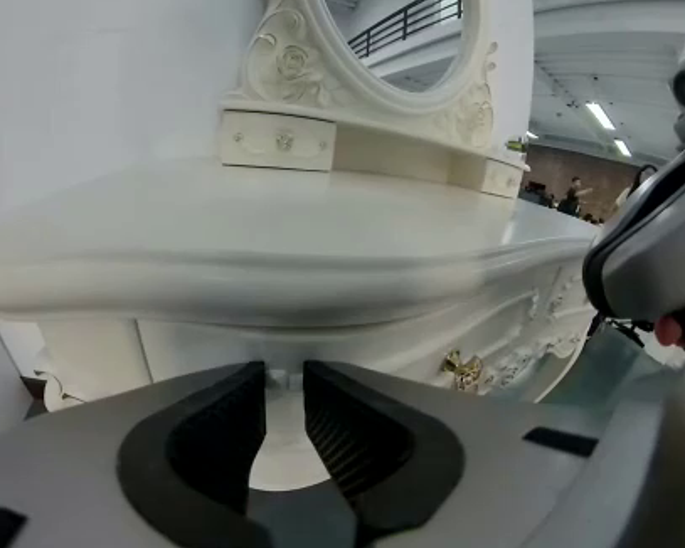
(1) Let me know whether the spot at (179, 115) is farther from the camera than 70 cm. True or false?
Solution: False.
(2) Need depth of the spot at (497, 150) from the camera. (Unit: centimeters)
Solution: 66.5 cm.
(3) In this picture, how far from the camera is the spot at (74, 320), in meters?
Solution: 0.068 m.
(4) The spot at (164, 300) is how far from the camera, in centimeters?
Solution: 7.3 cm.
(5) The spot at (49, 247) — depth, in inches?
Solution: 2.3 in.
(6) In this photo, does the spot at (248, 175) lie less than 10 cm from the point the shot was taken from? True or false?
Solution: False.
